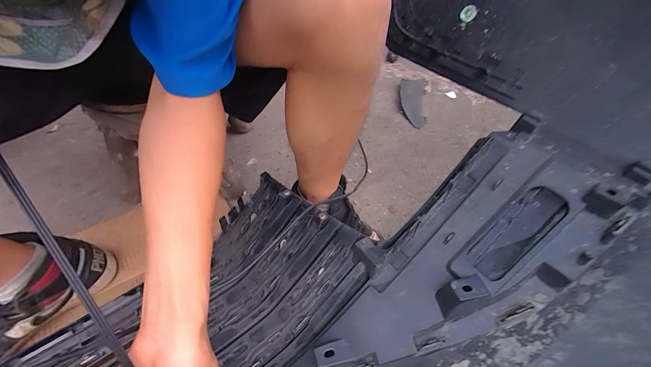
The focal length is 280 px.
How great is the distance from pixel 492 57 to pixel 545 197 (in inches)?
7.59

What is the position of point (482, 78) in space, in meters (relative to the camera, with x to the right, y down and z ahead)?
(0.209, -0.139, 0.374)

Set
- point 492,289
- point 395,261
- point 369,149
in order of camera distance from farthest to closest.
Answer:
point 369,149 > point 395,261 > point 492,289

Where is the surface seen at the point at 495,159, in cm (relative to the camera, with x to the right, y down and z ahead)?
(20.6, -2.9, 34.0)

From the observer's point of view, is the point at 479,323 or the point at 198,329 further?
the point at 479,323

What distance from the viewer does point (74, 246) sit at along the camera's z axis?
457mm

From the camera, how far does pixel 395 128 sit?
2.888 ft

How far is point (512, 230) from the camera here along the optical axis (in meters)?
0.319

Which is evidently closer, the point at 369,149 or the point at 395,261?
the point at 395,261

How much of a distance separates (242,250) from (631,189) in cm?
50.6

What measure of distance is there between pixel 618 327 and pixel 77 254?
737 mm

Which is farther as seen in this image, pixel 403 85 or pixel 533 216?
pixel 403 85

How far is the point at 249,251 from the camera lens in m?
0.486

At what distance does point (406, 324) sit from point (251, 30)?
0.353 metres

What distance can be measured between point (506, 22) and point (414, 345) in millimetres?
404

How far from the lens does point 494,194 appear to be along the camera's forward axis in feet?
1.081

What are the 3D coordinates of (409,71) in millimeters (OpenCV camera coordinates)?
(338, -448, 1125)

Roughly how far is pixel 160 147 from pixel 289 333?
311mm

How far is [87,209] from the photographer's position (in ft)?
2.018

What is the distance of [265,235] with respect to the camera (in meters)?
0.475

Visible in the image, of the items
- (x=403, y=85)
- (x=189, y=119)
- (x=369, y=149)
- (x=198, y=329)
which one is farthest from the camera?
(x=403, y=85)

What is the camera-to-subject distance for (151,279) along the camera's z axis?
250 millimetres

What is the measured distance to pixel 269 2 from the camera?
231mm
